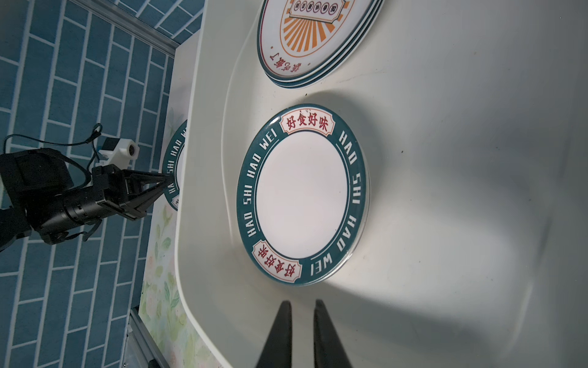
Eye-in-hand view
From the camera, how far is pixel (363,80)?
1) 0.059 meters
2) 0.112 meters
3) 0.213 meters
3

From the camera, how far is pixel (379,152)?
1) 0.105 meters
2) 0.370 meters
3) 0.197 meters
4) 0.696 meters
3

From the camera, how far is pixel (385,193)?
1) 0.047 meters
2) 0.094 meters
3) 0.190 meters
3

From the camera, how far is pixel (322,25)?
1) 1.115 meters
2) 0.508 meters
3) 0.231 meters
3

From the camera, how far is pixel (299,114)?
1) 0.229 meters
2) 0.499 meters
1

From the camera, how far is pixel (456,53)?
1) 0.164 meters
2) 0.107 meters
1

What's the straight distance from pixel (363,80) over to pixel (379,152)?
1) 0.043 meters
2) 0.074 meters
2

